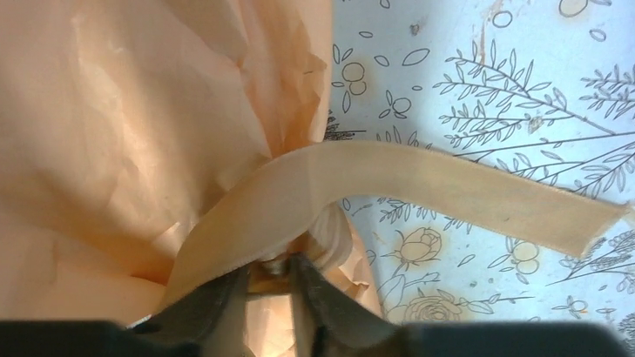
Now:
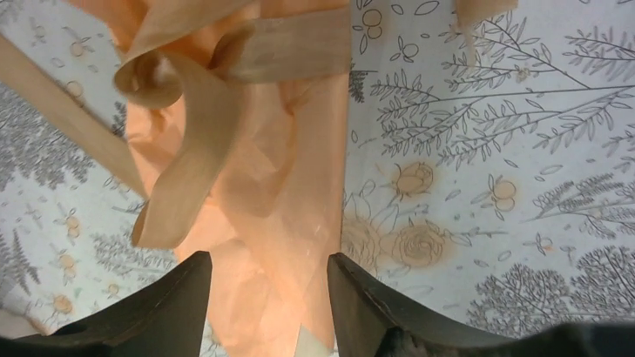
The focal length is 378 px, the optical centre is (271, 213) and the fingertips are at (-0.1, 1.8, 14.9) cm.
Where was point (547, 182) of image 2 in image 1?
[574, 240]
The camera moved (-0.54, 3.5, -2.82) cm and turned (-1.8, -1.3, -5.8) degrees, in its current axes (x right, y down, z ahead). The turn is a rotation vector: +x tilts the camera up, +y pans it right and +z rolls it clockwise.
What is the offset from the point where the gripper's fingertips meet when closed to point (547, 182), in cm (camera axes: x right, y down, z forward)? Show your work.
Same point in image 1: (574, 240)
Lens distortion: small
Without the rotation = (574, 240) rotated by (1.8, 1.3, 5.8) degrees = (584, 260)
Parallax in y = 260 - 182 = 78 px
Pixels from centre = 260 - 213 = 47 px
Depth = (focal length * move down - pixels from centre * move ahead) / parallax = (378 * 3.5 - 47 * (-2.82)) / 78 = (1323 - (-132.54)) / 78 = 1455.54 / 78 = 18.7 cm
Right of the camera: about 13.9 cm
Down from the camera: about -1.5 cm
Offset = (right, down, depth) - fingertips = (13.9, -1.5, 18.7) - (-0.1, 1.8, 14.9) = (14.0, -3.3, 3.8) cm
Between the fingers? no
